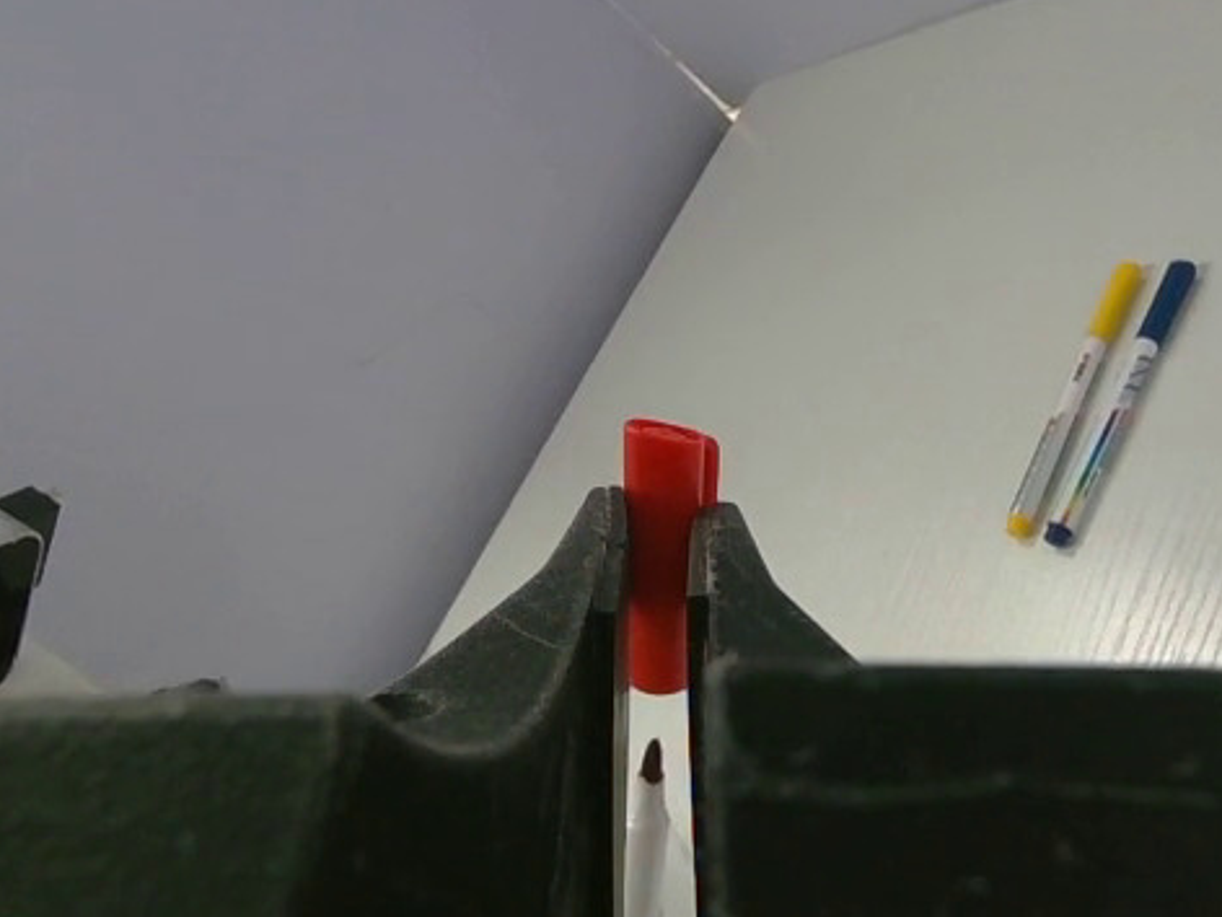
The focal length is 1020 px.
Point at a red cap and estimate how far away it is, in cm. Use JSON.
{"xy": [671, 480], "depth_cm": 13.9}
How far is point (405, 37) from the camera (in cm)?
79.7
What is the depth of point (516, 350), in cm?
85.8
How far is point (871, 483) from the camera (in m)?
0.523
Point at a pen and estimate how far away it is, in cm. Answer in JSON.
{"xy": [1119, 294], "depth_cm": 46.5}
